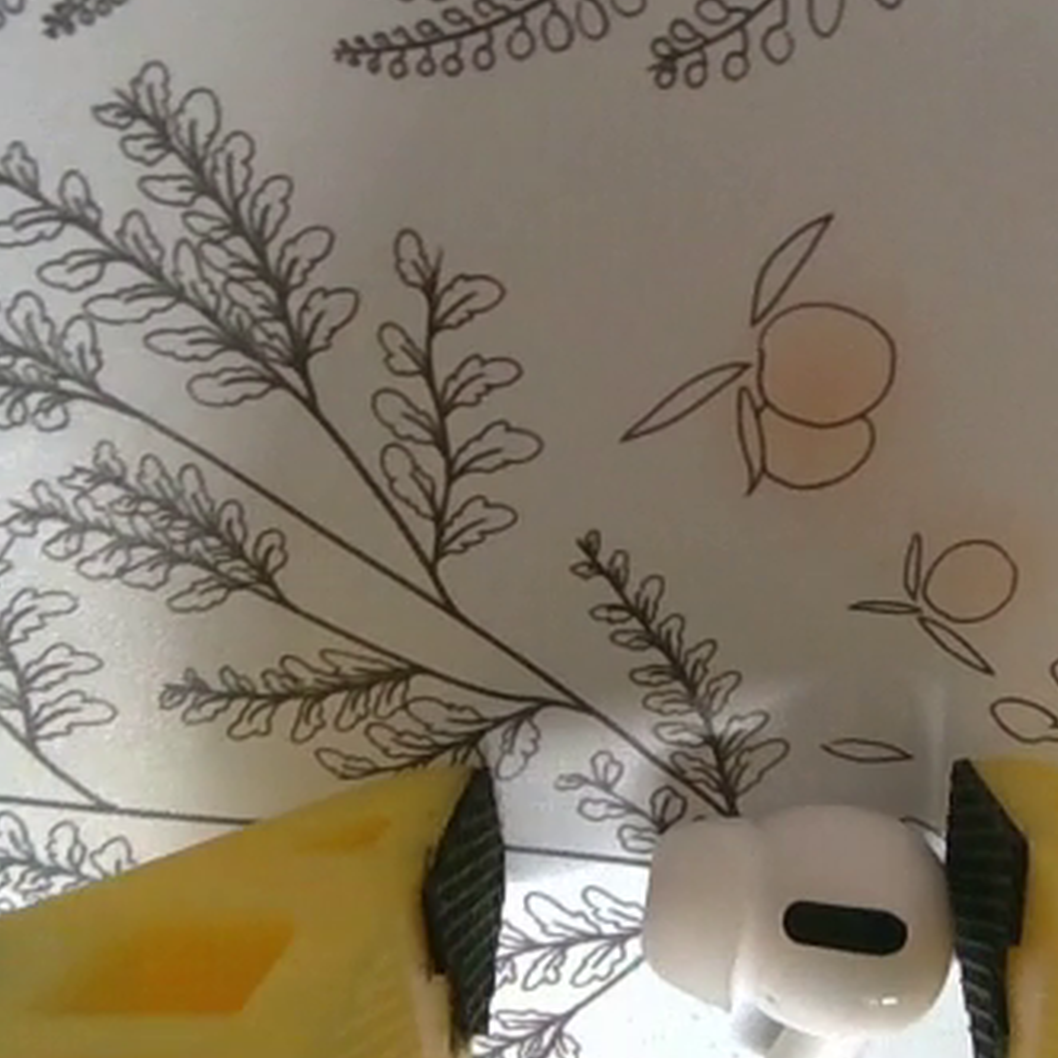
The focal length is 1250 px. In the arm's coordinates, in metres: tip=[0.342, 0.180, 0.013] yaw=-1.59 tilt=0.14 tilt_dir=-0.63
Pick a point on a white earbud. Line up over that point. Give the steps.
White earbud: pixel (800, 922)
Spot straight below the gripper: (728, 819)
Gap right in the image ≈ 0.005 m
Gap up in the image ≈ -0.004 m
Image right, in the arm's axes = (cos(yaw), sin(yaw)) = (cos(-1.59), sin(-1.59)) = (-0.019, -1.000)
Image up, in the arm's axes = (-sin(yaw), cos(yaw)) = (1.000, -0.019)
Move = gap right × image right + gap up × image up = 0.005 × (-0.019, -1.000) + (-0.004) × (1.000, -0.019) = (-0.004, -0.005) m
Target = tip + move = (0.342, 0.180) + (-0.004, -0.005) = (0.338, 0.175) m
Length of the move = √((-0.004)² + (-0.005)²) = 0.006 m
Lined up before moving (within 0.02 m)? 0.006 < 0.02, so yes
